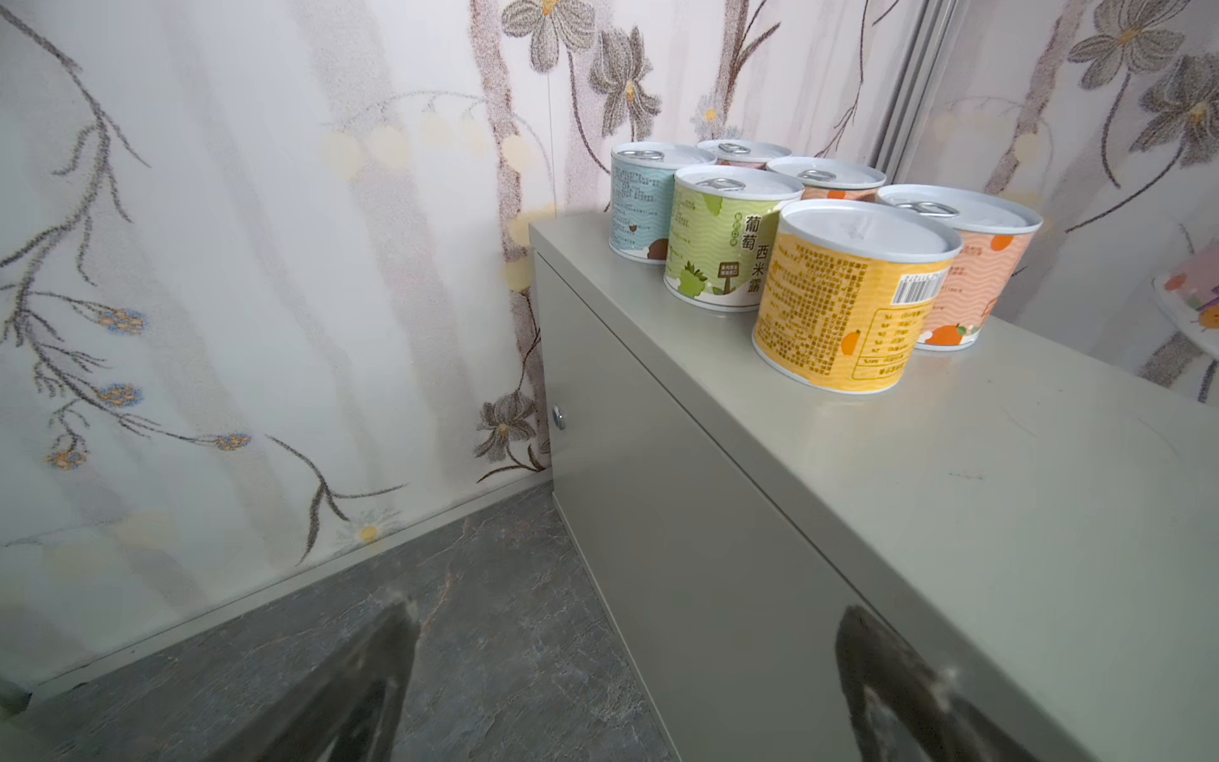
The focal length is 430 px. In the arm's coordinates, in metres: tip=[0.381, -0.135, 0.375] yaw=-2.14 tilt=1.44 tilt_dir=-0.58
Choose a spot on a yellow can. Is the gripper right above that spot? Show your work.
Yellow can: at (861, 258)
Where the gripper would land: (617, 660)
Offset right in the picture ≈ 0.094 m
Offset up in the picture ≈ 0.110 m
Picture right, in the arm's axes = (cos(yaw), sin(yaw)) = (cos(-2.14), sin(-2.14)) = (-0.539, -0.842)
Picture up, in the arm's axes = (-sin(yaw), cos(yaw)) = (0.842, -0.539)
Move = offset right × picture right + offset up × picture up = 0.094 × (-0.539, -0.842) + 0.110 × (0.842, -0.539) = (0.042, -0.138) m
Target = tip + move = (0.381, -0.135) + (0.042, -0.138) = (0.423, -0.273) m
Length of the move = √(0.042² + (-0.138)²) = 0.144 m
Lined up (within 0.02 m)? 0.144 ≥ 0.02, so no
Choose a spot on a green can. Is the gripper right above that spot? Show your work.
Green can: at (726, 199)
Where the gripper would land: (617, 660)
Offset right in the picture ≈ 0.057 m
Offset up in the picture ≈ 0.184 m
Picture right, in the arm's axes = (cos(yaw), sin(yaw)) = (cos(-2.14), sin(-2.14)) = (-0.539, -0.842)
Picture up, in the arm's axes = (-sin(yaw), cos(yaw)) = (0.842, -0.539)
Move = offset right × picture right + offset up × picture up = 0.057 × (-0.539, -0.842) + 0.184 × (0.842, -0.539) = (0.124, -0.147) m
Target = tip + move = (0.381, -0.135) + (0.124, -0.147) = (0.505, -0.282) m
Length of the move = √(0.124² + (-0.147)²) = 0.192 m
Lined up (within 0.02 m)? 0.192 ≥ 0.02, so no
